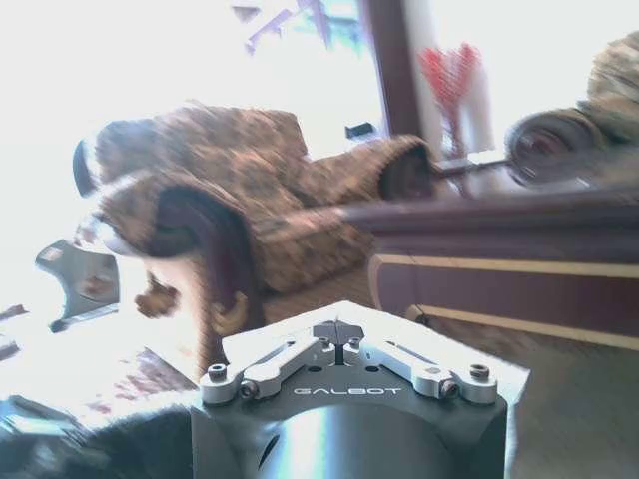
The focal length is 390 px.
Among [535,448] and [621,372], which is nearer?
[535,448]

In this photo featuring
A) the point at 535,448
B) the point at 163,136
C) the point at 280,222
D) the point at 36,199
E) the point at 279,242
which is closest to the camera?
the point at 535,448

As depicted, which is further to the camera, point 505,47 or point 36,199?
point 36,199

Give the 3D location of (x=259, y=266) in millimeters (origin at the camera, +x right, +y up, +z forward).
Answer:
(-155, -68, 1101)

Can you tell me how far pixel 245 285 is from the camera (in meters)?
1.072

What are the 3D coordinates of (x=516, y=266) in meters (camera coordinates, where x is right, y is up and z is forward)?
(0.287, -0.034, 0.551)

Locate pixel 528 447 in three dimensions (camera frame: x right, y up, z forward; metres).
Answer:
(0.417, -0.399, 0.752)

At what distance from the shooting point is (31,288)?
295.3 cm

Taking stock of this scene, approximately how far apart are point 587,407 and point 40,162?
354.6 cm

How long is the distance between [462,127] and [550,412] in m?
2.244

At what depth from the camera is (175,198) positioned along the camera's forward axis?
3.008 ft

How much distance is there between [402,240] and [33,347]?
7.409 ft

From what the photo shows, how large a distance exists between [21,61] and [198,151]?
2.331 m

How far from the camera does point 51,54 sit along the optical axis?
2.964 metres

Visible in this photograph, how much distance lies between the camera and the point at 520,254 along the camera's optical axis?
0.542 meters

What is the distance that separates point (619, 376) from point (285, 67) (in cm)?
333.1

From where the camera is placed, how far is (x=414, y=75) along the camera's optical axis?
2936mm

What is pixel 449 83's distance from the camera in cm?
259.9

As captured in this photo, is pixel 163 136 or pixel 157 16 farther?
pixel 157 16

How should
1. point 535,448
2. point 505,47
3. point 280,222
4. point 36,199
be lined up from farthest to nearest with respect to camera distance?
1. point 36,199
2. point 505,47
3. point 280,222
4. point 535,448

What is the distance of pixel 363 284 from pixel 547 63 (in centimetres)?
191.9

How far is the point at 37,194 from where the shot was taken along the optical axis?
2.945 metres

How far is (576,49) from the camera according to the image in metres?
2.143
